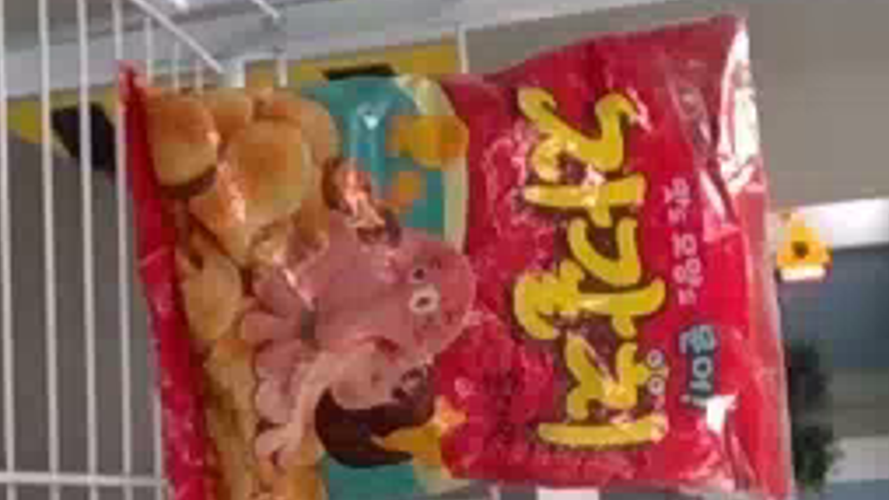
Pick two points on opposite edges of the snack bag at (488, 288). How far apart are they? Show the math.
Physical size ≈ 21.5 cm
Edge pixels: (153, 325), (766, 258)
Size in the image = √((766 - 153)² + (325 - 258)²) = 617 px
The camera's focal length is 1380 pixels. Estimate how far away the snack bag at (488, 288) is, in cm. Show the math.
Depth = focal length · physical size / size in the image = 1380 · 21.5 / 617 = 48.1 cm
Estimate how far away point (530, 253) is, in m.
0.458
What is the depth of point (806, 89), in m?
1.535
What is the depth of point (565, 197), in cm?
46.2
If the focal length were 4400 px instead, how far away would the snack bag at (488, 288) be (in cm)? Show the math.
Depth = focal length · physical size / size in the image = 4400 · 21.5 / 617 = 153.3 cm
